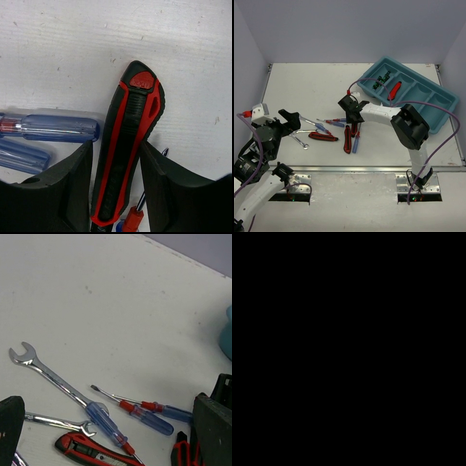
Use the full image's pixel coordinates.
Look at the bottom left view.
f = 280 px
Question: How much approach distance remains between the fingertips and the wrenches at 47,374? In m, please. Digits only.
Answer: 0.190

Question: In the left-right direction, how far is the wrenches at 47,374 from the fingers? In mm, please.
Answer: left by 104

